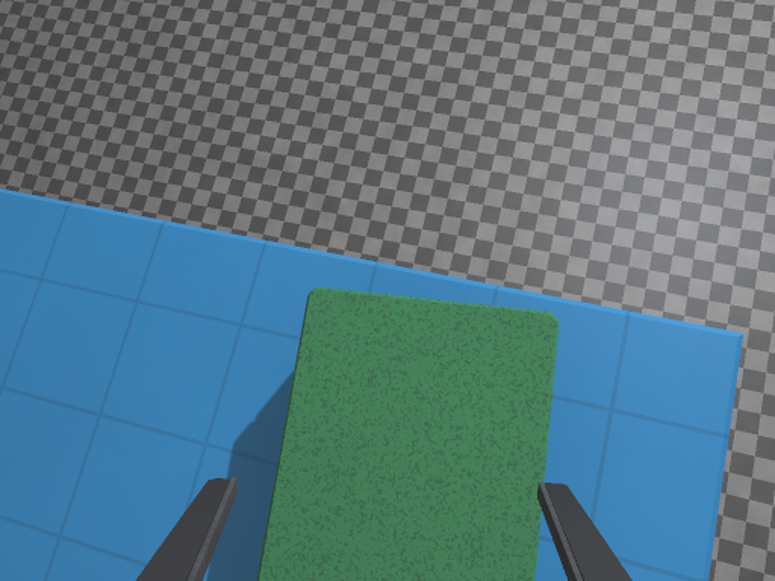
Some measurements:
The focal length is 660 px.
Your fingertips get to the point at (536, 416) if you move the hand 3.9 centimetres right, 0.5 centimetres up and 2.6 centimetres forward.
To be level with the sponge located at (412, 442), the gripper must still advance 2.8 centimetres.
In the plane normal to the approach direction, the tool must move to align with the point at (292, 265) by 3.4 centimetres left and 2.9 centimetres up.
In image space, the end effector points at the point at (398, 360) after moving up.
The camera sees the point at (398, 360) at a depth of 18.5 centimetres.
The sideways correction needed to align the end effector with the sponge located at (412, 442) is 0.7 centimetres right.
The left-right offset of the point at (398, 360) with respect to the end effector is 0.3 centimetres right.
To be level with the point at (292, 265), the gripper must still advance 9.6 centimetres.
